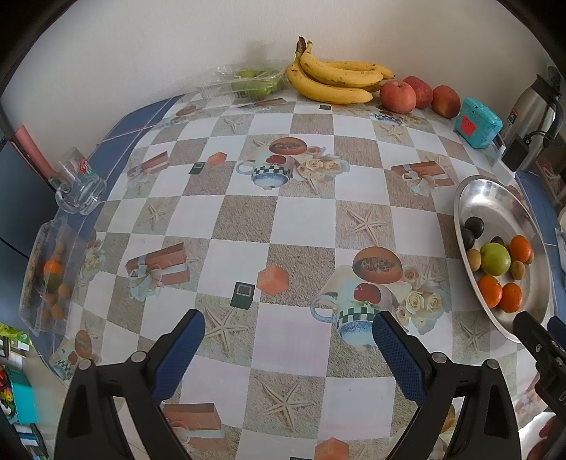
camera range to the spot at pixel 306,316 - 18.8 cm
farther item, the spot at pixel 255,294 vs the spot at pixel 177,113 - the spot at pixel 177,113
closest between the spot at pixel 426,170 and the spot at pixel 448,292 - the spot at pixel 448,292
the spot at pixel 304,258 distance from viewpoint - 21.4 cm
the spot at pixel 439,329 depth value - 16.9 cm
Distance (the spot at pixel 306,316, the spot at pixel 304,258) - 5.7 cm
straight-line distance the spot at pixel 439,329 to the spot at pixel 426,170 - 21.8 cm
